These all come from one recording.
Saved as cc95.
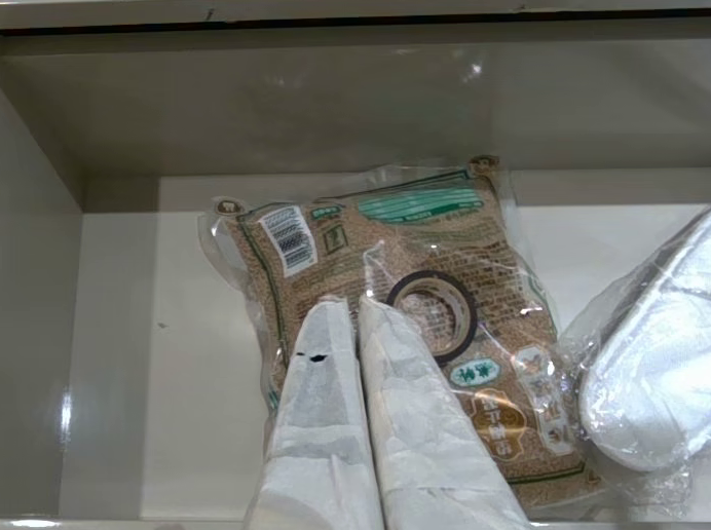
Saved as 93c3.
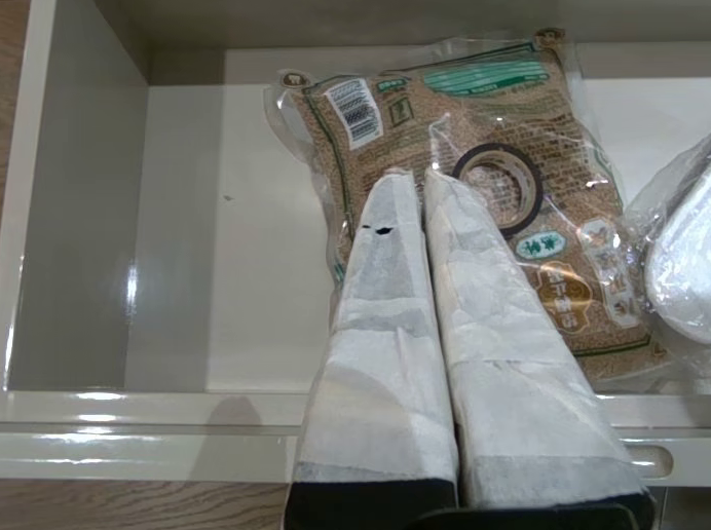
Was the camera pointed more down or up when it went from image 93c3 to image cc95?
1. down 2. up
2.
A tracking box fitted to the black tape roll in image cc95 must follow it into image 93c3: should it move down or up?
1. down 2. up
2.
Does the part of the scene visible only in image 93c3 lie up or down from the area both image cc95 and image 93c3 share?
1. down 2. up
1.
